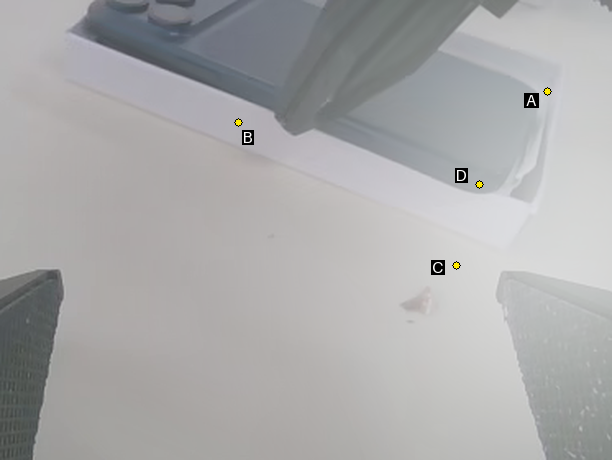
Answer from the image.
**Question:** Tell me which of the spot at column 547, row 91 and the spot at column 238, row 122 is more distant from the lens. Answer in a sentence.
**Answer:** The spot at column 547, row 91 lies farther out.

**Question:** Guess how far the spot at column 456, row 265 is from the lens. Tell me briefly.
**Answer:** Around 211 millimeters.

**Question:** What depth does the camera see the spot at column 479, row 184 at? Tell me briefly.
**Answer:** Around 206 millimeters.

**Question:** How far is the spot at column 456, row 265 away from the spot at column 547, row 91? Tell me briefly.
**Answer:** Somewhere around 90 millimeters.

